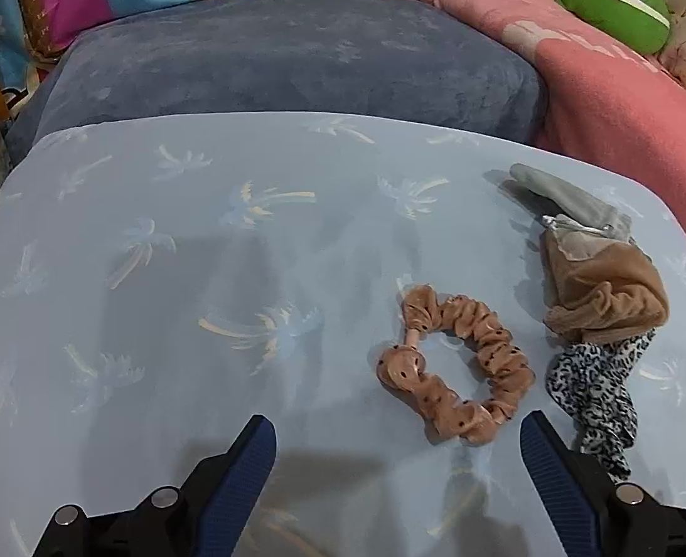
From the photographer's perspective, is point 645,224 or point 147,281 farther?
point 645,224

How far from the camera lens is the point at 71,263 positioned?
0.647ft

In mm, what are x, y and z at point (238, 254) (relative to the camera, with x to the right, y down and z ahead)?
(-57, -14, 206)

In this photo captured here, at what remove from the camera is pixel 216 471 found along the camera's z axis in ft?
0.27

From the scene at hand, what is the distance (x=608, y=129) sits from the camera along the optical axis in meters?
0.41

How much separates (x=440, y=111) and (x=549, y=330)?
1.257 feet

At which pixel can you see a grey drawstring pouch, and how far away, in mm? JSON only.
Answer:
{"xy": [568, 199], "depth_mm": 228}

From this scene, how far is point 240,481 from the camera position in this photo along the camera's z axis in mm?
86

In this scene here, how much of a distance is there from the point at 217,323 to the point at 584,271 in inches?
7.46

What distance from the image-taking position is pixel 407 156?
270 mm

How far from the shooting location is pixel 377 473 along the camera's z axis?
0.14m

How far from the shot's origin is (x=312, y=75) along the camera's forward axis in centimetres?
38.9

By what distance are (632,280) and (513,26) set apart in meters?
0.58

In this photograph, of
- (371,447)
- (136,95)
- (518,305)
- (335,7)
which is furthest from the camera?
(335,7)

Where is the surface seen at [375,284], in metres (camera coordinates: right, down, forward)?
(0.017, 0.003, 0.200)

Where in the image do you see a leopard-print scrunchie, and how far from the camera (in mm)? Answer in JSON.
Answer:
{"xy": [597, 394], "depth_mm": 152}

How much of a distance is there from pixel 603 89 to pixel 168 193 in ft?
1.79

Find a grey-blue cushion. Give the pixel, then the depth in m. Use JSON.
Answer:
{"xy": [290, 68], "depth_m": 0.381}

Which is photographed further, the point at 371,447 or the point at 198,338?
the point at 198,338

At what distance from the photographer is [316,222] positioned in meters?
0.22

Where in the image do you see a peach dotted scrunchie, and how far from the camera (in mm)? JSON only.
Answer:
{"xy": [456, 366], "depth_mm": 176}

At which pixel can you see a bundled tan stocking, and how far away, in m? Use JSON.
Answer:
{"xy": [604, 287], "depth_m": 0.155}
